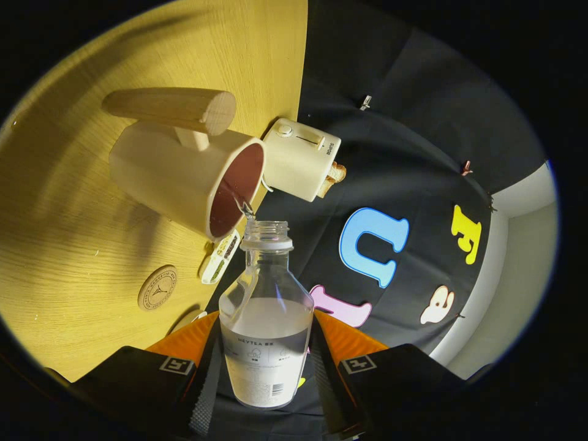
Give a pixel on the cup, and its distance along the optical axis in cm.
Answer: (191, 177), 8.1 cm
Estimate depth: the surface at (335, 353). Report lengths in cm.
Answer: 8.0
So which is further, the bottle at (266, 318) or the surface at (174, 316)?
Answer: surface at (174, 316)
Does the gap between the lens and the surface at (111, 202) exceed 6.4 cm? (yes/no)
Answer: yes
